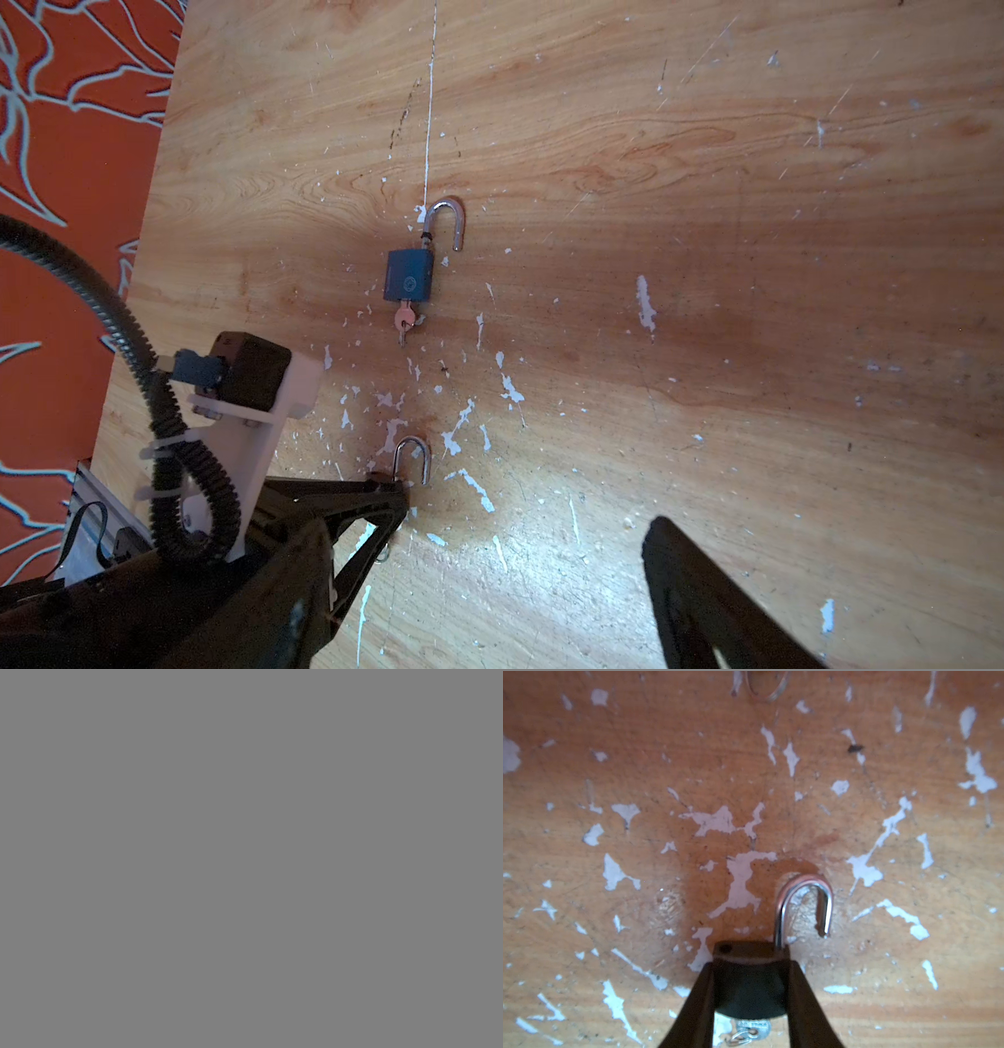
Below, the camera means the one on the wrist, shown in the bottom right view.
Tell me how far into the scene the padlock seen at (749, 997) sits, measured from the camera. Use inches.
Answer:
Somewhere near 3.4 in.
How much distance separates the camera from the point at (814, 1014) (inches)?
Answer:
Looks like 2.6 in.
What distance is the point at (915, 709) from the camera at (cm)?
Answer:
7.6 cm.
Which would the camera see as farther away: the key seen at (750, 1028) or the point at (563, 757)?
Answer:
That's the key seen at (750, 1028).
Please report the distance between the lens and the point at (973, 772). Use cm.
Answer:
Close to 8.4 cm.
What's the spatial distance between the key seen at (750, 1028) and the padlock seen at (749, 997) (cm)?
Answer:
Roughly 3.6 cm.
